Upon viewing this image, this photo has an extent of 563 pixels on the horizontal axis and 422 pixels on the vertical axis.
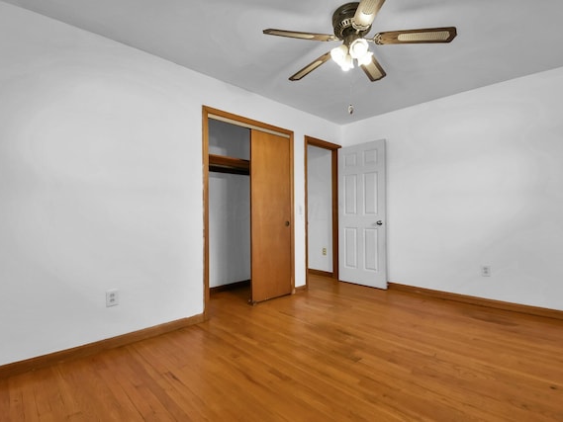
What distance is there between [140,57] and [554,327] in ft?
14.6

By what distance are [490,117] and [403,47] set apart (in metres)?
1.57

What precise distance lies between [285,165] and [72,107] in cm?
225

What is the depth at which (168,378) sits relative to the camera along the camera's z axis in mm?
1730

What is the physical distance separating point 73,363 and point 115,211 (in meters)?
1.12

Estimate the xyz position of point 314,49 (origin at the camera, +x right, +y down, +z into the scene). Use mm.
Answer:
(277, -1375, 2333)

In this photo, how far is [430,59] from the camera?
2541mm

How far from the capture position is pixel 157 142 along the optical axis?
8.04 feet

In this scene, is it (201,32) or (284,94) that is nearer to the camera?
(201,32)

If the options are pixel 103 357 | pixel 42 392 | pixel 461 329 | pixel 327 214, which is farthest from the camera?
pixel 327 214

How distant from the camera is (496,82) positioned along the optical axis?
304 cm

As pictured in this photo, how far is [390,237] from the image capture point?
12.9ft

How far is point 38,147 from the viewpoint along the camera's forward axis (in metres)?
1.88

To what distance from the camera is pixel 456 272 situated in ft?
10.9

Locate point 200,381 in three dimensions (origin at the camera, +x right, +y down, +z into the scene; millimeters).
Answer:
(-502, 1055, 1682)

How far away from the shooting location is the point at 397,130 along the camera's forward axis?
3.86m

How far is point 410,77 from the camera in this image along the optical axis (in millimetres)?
2878

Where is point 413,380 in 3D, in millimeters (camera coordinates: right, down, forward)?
(809, 1047, 1691)

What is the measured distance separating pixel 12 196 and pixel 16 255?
0.39 meters

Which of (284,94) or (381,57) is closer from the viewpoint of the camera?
(381,57)

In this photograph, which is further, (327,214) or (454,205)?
(327,214)

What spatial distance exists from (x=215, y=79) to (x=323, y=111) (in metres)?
1.60

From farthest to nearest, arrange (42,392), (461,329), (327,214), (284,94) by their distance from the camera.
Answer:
1. (327,214)
2. (284,94)
3. (461,329)
4. (42,392)
